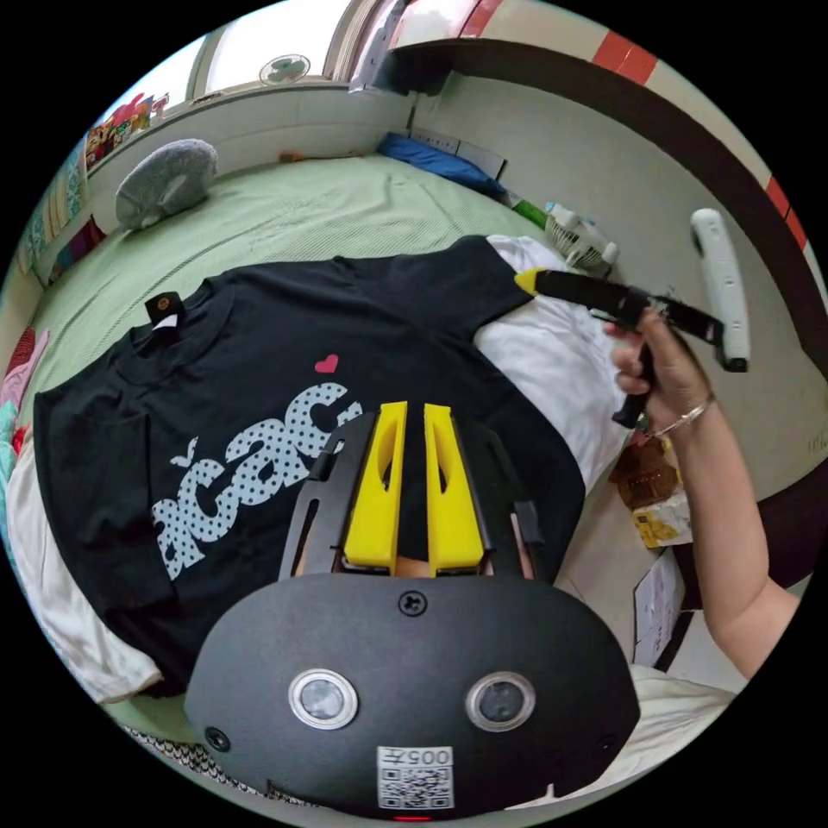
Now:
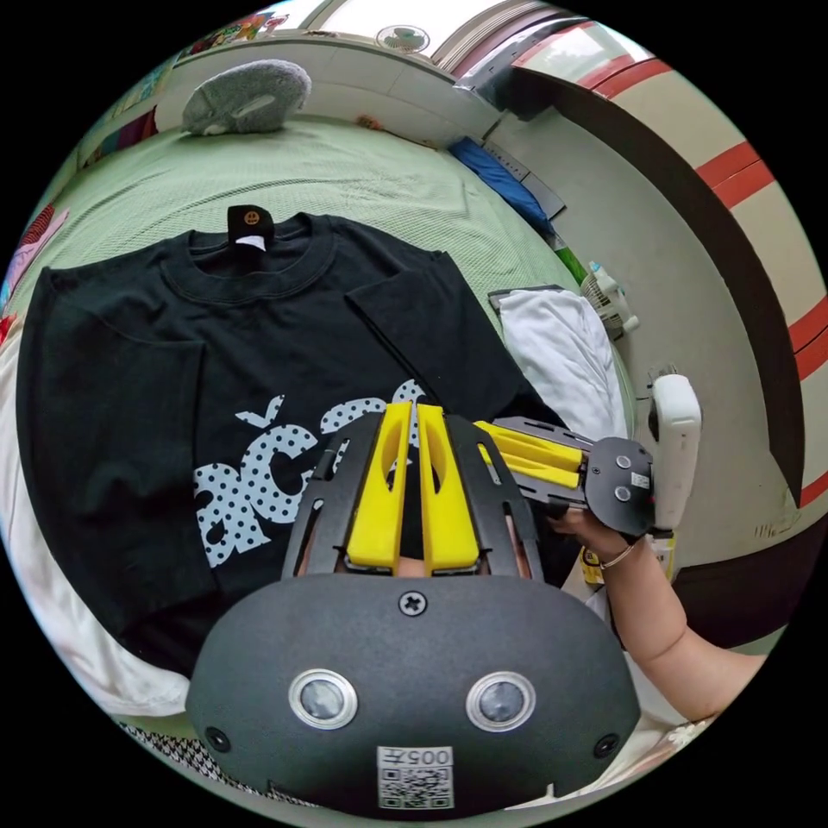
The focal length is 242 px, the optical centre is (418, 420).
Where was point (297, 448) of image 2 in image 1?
[209, 478]
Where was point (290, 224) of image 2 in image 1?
[199, 292]
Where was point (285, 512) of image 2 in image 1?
[209, 532]
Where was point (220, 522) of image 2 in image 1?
[171, 543]
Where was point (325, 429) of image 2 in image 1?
[229, 458]
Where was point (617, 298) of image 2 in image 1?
[583, 230]
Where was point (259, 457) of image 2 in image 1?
[188, 490]
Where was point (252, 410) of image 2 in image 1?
[180, 454]
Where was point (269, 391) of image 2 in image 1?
[188, 436]
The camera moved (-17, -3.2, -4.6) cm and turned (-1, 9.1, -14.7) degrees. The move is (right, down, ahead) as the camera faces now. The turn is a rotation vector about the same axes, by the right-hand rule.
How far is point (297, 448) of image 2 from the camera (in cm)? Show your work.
In image 1: (209, 478)
Lens distortion: too large to triangulate
Depth: about 22.6 cm
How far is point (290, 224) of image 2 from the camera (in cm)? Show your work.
In image 1: (199, 292)
Lens distortion: too large to triangulate
Depth: about 27.7 cm
